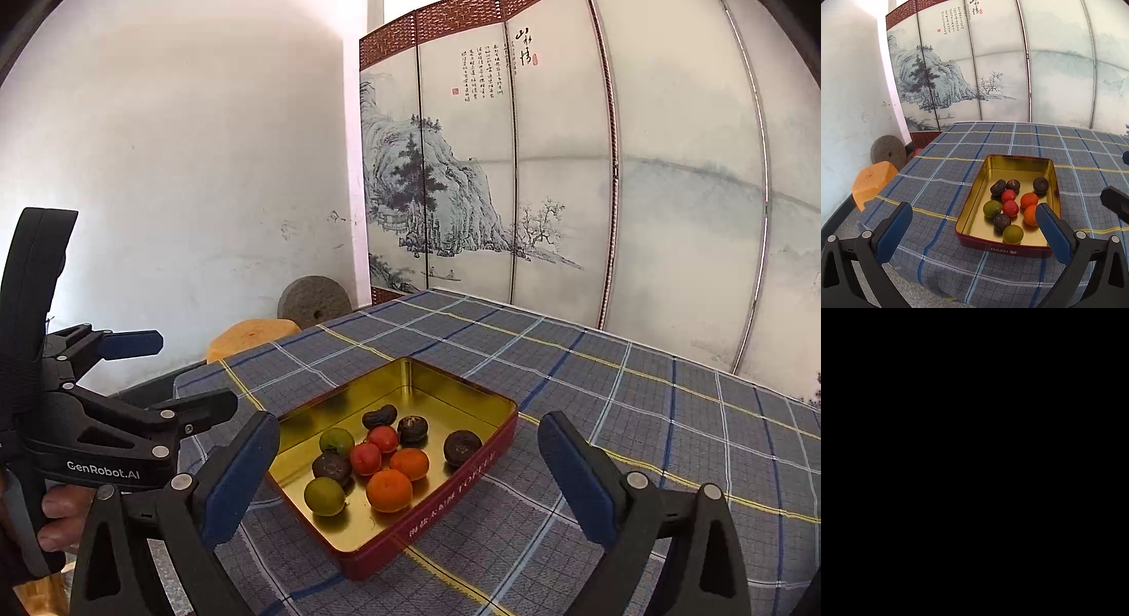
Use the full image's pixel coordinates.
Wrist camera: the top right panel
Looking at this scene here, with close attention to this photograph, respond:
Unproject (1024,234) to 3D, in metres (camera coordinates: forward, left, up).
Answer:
(0.230, -0.092, -0.149)

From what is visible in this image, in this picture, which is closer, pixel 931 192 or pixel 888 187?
pixel 931 192

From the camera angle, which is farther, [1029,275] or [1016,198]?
[1016,198]

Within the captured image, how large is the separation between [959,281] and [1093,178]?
1.353ft

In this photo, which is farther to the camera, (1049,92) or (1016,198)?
(1049,92)

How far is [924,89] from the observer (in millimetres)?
1338

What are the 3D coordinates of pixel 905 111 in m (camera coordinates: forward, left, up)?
(1.564, 0.831, 0.520)

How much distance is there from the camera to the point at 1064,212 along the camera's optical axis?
245 mm

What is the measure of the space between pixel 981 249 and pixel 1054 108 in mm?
990

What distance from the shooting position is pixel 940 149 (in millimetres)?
553

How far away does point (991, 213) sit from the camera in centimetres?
25.6

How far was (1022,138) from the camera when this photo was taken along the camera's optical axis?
0.555 metres

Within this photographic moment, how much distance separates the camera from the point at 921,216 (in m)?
0.295

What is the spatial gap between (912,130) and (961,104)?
0.769m

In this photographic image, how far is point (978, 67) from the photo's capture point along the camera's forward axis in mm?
1069

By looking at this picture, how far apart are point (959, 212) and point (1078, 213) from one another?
265 millimetres

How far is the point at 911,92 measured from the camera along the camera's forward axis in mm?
1397
